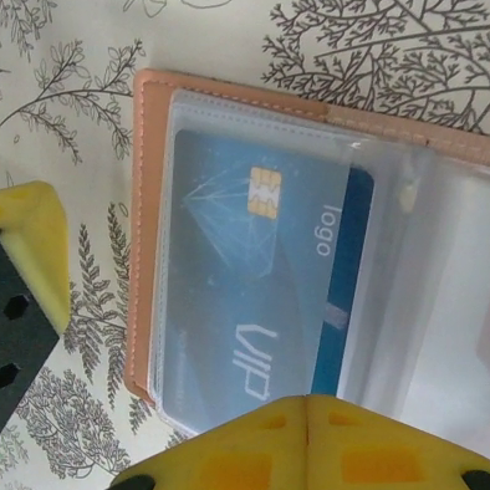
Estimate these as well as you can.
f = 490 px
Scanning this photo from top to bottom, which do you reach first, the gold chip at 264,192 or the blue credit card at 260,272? The gold chip
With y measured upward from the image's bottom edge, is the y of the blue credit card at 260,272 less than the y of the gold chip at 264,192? Yes
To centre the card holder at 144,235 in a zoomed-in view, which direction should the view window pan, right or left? Left
